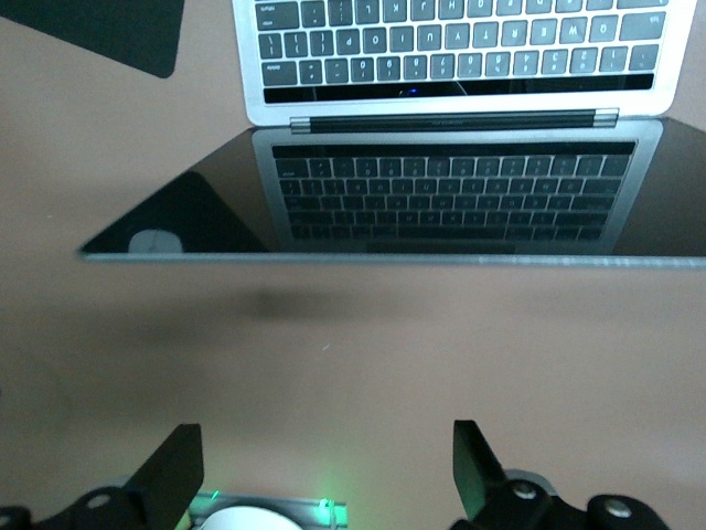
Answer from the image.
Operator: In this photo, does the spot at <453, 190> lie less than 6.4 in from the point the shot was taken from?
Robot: no
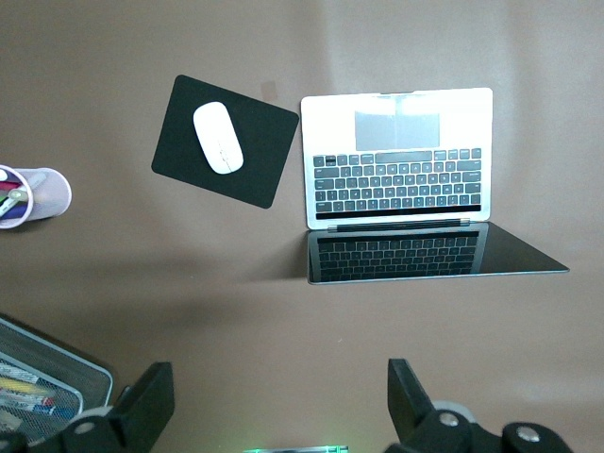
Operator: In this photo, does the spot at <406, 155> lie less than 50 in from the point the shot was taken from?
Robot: yes
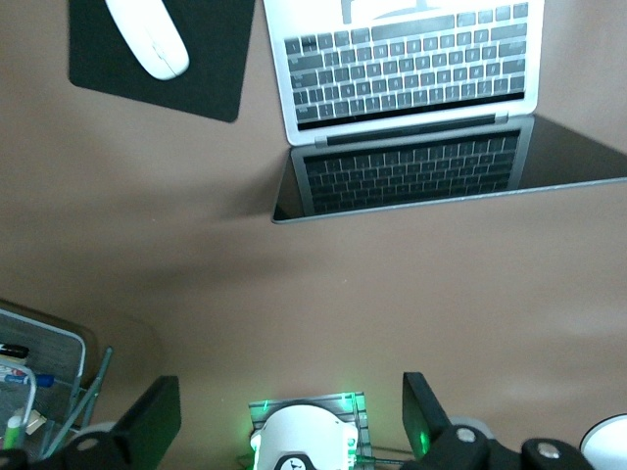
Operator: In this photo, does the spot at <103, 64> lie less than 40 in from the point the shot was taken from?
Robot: yes
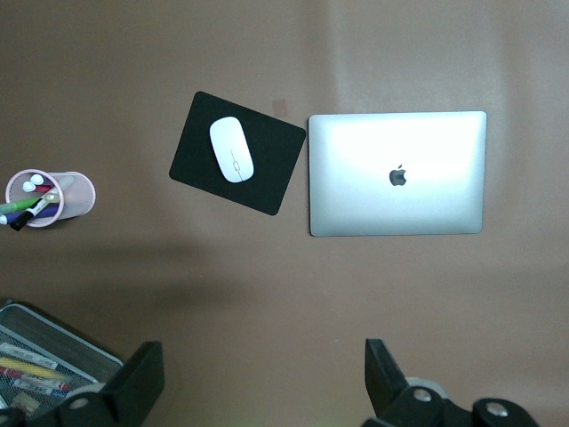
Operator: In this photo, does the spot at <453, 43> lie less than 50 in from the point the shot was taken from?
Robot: yes
